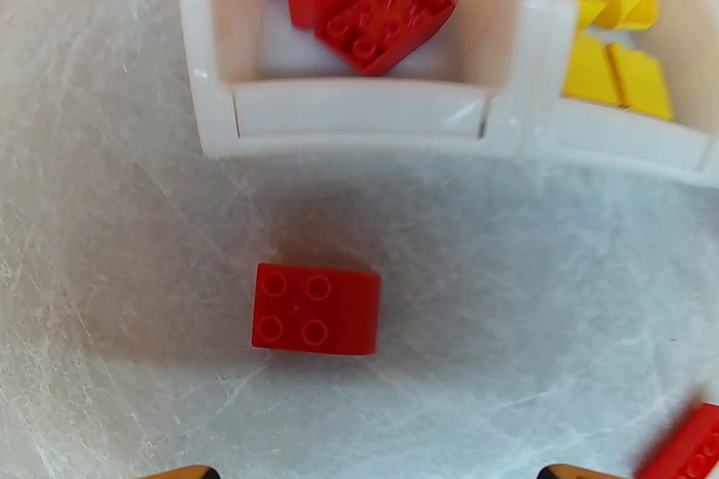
<question>If a banner gradually covered the image from the top down, which of the small red lego at [308, 310] or the yellow lego at [639, 75] would be hidden first?</question>
<answer>The yellow lego.</answer>
<question>A vertical partition drawn in the image halfway between the small red lego at [308, 310] and the yellow lego at [639, 75] splits the picture in two. Which part holds the small red lego at [308, 310]: right or left?</question>
<answer>Left.</answer>
<question>Suppose someone at the camera is told the small red lego at [308, 310] is rightward of the yellow lego at [639, 75]. Were they told the truth?</question>
<answer>No.</answer>
